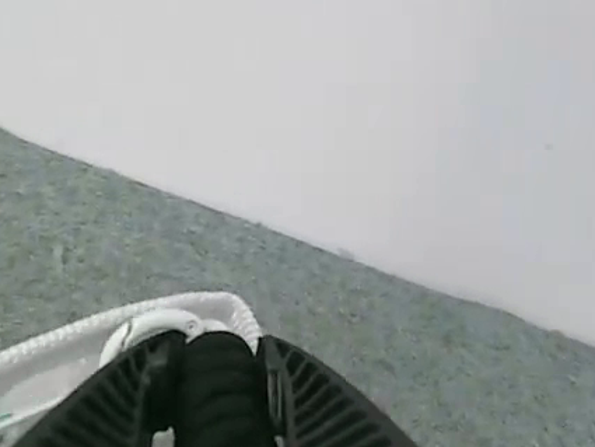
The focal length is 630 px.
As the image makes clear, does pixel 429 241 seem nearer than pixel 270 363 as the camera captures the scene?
No

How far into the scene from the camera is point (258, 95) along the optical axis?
16.12 inches

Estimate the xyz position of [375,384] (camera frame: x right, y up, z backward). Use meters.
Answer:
(0.045, -0.092, -0.364)

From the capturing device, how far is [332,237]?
1.484ft

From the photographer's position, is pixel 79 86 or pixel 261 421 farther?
pixel 79 86

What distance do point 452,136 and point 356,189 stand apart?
7.3 centimetres

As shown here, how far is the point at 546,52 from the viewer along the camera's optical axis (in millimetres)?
358

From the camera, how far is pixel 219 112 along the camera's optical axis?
1.391 ft

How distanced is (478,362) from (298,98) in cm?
20.0

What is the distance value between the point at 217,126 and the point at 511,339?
0.797 ft

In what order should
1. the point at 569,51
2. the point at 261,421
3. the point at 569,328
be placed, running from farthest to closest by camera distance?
the point at 569,328 → the point at 569,51 → the point at 261,421

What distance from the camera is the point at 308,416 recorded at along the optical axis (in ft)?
0.33

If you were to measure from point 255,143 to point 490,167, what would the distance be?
0.506 ft

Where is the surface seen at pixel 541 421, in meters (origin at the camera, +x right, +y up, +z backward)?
(0.142, -0.116, -0.379)

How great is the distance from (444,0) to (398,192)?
128 millimetres

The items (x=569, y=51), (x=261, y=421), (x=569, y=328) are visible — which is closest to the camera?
(x=261, y=421)

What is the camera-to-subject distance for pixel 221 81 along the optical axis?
41.0 cm

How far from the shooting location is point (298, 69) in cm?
39.2

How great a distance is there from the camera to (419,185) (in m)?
0.42

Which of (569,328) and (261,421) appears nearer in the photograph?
(261,421)

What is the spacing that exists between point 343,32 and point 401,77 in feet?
0.14

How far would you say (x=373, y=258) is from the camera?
455 mm

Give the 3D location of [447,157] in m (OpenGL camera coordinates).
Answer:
(0.095, 0.042, -0.407)
